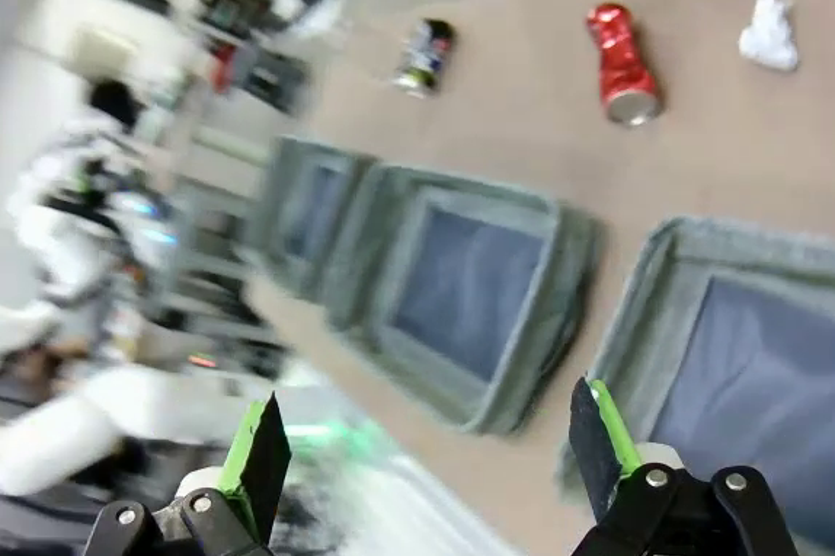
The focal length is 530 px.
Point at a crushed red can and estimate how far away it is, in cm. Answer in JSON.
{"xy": [627, 83], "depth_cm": 43.4}
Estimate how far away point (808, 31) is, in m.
0.335
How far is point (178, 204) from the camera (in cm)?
212.7
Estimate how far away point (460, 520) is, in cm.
67.5
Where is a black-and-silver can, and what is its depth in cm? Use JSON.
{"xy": [431, 42], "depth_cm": 71.3}
